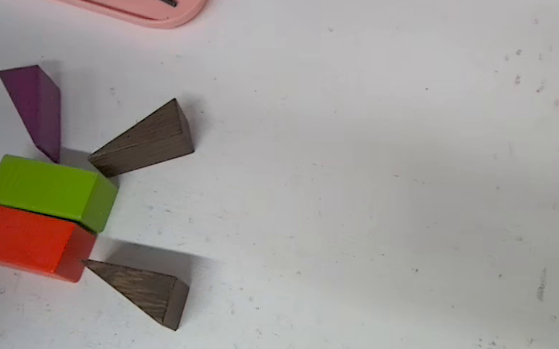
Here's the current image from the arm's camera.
<question>Which is the far one, point (365, 214) or point (216, 39)?</question>
<answer>point (216, 39)</answer>
<question>Distance of point (82, 155) from the lens?</question>
<answer>36.5 centimeters</answer>
<question>What's the spatial distance between point (335, 196) and point (216, 39)?</question>
<answer>15.2 centimeters</answer>
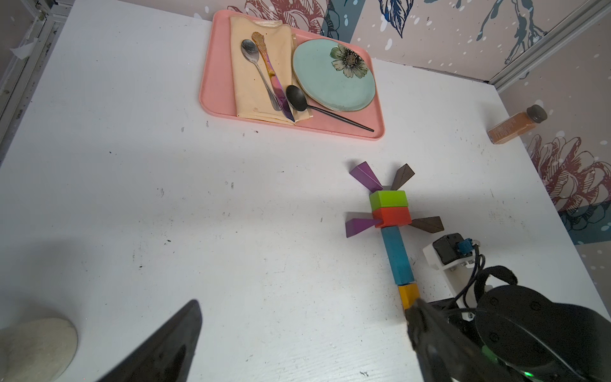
<question>Which is the far one, point (474, 357) or point (104, 164)?</question>
<answer>point (104, 164)</answer>
<question>Distance of point (354, 178) from the lens?</question>
<answer>42.4 centimeters</answer>
<question>What's the spatial distance between point (136, 337) and point (214, 189)?</question>
<answer>19.3 centimeters</answer>
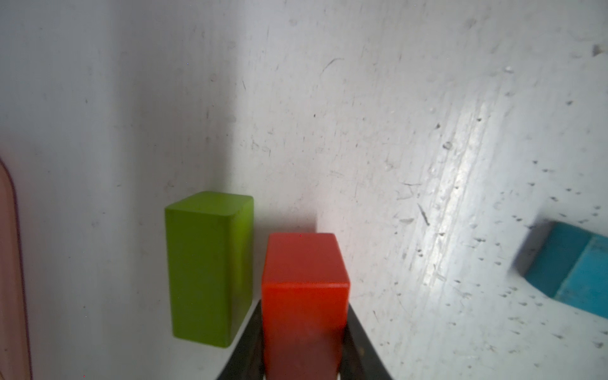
<question>Which is the far one, point (170, 181) or point (221, 246)?</question>
<answer>point (170, 181)</answer>
<question>Distance of point (520, 190) from the lens?</question>
<answer>9.6 centimeters</answer>
<question>What's the spatial distance between point (221, 246) and point (423, 345)?</question>
<answer>11.9 centimeters</answer>
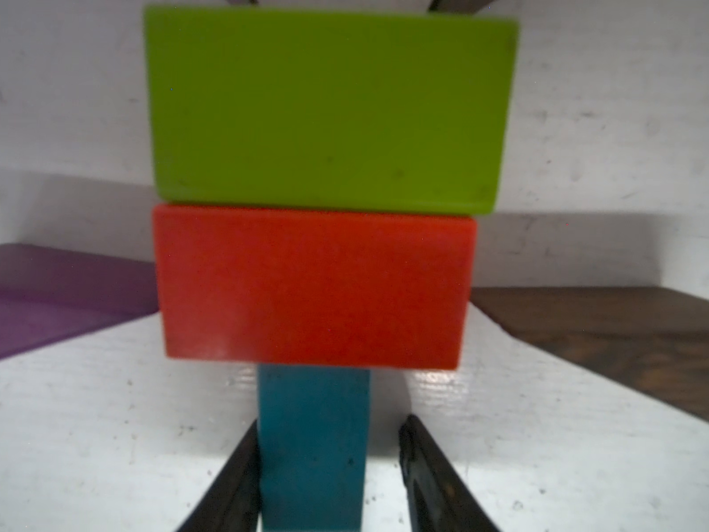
<question>Distance of point (52, 375) from the lens?</question>
<answer>8.7 centimeters</answer>
<question>What's the spatial distance between point (52, 375) and point (645, 287)?</question>
<answer>17.8 centimeters</answer>
